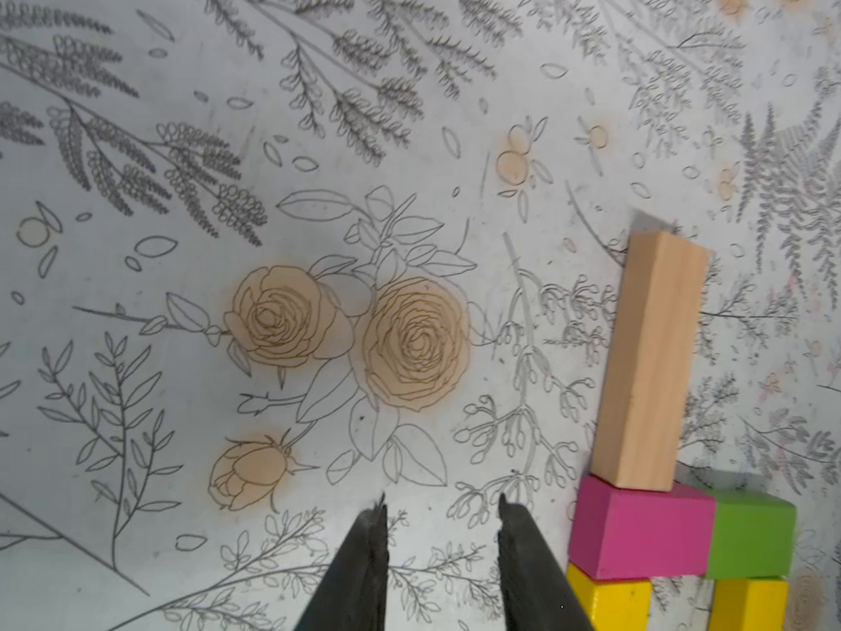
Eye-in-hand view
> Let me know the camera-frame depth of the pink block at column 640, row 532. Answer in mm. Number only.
158
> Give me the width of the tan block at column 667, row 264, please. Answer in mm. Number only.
31
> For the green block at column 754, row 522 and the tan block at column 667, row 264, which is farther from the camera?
green block
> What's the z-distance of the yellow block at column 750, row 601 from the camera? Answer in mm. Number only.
188
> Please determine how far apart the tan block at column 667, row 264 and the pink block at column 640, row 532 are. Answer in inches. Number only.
3.6
